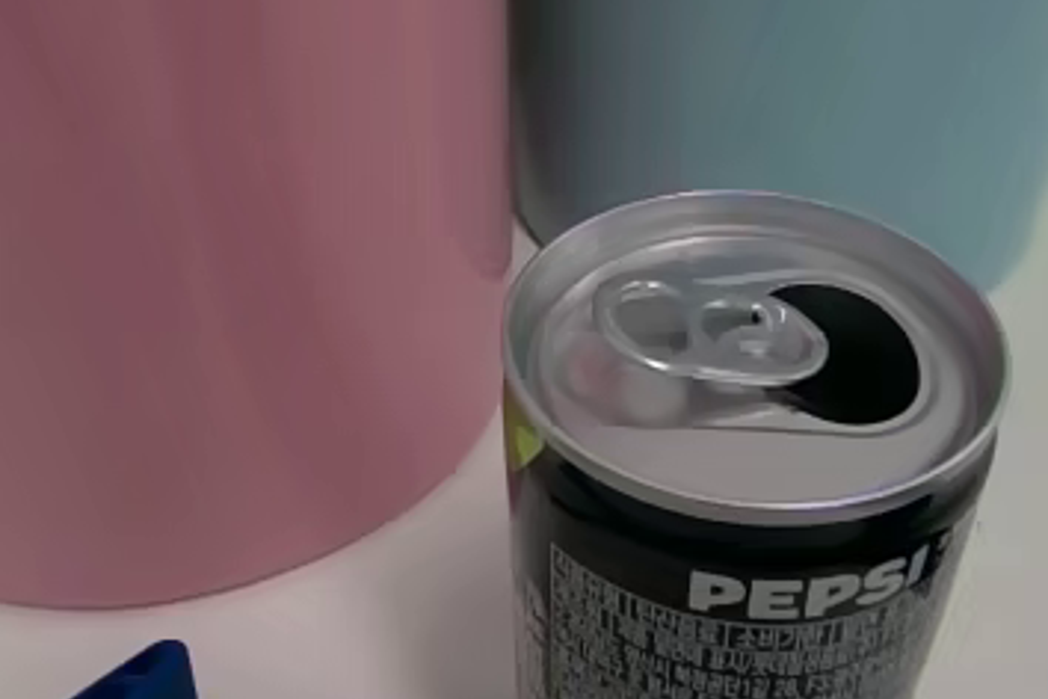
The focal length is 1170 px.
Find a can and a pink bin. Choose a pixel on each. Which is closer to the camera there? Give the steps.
Can: pixel (741, 499), depth ≈ 10.5 cm
Pink bin: pixel (223, 185), depth ≈ 17.4 cm
Comparison: 10.5 < 17.4
Closer: can
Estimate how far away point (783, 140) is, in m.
0.253
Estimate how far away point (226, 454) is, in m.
0.203
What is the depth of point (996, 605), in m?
0.224
